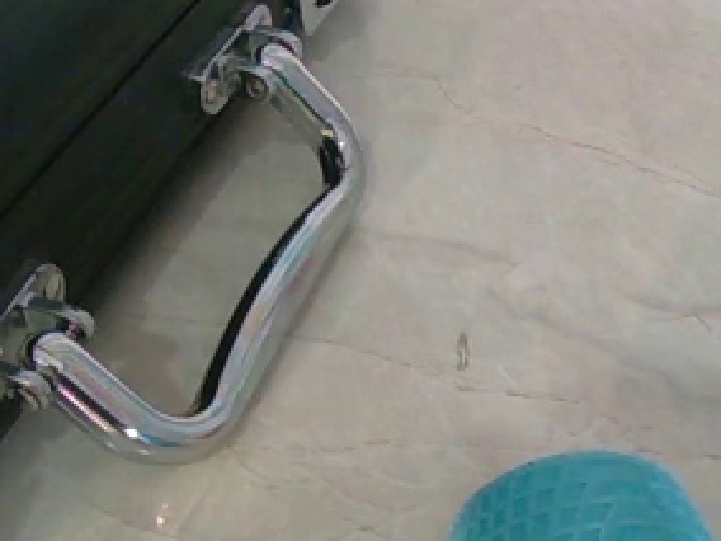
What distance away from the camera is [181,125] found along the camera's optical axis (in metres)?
0.221

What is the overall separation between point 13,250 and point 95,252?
23 mm

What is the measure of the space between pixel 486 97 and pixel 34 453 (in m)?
0.151

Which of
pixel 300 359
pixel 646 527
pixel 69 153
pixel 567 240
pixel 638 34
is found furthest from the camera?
pixel 638 34

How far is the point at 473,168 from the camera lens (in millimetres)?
253

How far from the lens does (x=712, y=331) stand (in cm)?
20.7

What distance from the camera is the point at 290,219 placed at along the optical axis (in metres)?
0.238

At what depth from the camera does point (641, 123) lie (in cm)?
26.4

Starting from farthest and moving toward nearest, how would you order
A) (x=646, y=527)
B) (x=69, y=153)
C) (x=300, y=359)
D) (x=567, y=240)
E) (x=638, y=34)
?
(x=638, y=34)
(x=567, y=240)
(x=300, y=359)
(x=69, y=153)
(x=646, y=527)

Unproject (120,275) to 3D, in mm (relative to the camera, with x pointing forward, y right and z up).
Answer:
(229, -53, -2)

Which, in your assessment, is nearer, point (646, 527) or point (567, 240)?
point (646, 527)

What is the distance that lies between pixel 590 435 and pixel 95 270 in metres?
0.101

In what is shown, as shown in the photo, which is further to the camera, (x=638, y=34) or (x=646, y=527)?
(x=638, y=34)

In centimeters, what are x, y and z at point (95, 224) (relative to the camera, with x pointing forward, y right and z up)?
(19.5, -5.0, 0.8)

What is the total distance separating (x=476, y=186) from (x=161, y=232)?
76mm

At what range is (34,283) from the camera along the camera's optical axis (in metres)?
0.178

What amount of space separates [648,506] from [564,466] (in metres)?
0.013

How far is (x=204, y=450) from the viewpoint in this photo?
188 mm

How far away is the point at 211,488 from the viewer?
7.31 inches

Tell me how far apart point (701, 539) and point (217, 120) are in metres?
0.152

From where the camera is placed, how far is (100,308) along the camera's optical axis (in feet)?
0.727

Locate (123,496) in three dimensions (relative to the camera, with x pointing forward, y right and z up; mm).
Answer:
(186, -44, -42)
